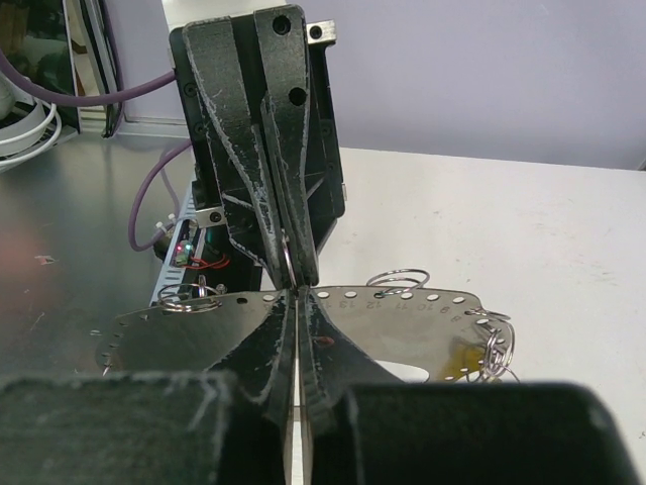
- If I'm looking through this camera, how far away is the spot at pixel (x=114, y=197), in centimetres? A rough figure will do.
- around 63cm
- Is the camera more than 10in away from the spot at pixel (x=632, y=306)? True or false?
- true
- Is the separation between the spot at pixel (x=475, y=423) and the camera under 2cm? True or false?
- false
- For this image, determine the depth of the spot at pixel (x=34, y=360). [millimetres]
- around 441mm
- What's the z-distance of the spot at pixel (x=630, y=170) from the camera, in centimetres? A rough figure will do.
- around 80cm
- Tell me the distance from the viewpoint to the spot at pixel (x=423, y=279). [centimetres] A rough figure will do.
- around 57cm
